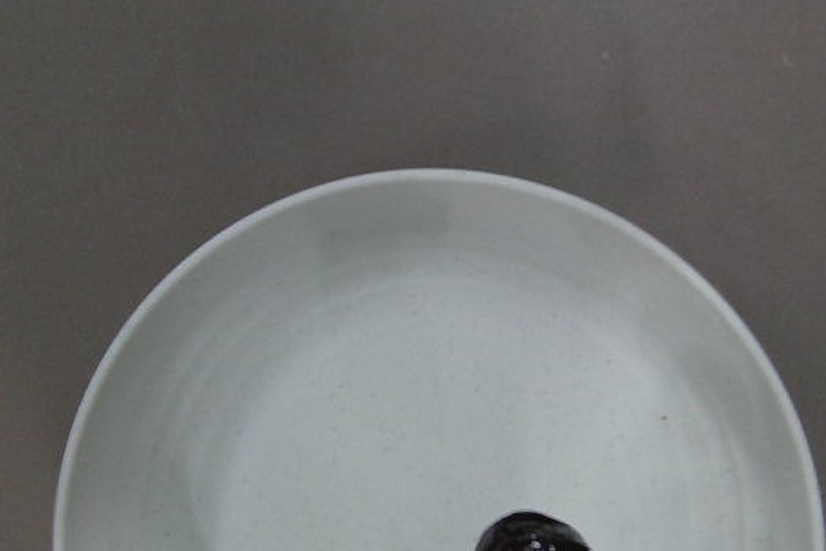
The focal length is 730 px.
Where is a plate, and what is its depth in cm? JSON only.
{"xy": [406, 358], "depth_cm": 21.1}
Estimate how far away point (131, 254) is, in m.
0.218
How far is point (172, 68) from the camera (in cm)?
21.8
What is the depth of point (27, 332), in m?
0.220
